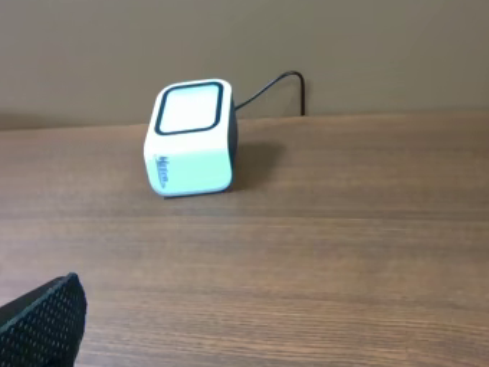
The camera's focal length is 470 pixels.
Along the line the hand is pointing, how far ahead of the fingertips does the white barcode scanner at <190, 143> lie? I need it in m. 0.358m
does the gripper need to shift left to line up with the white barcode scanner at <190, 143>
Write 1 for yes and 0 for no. 1
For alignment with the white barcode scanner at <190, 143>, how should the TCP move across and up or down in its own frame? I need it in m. left 0.124m, down 0.141m
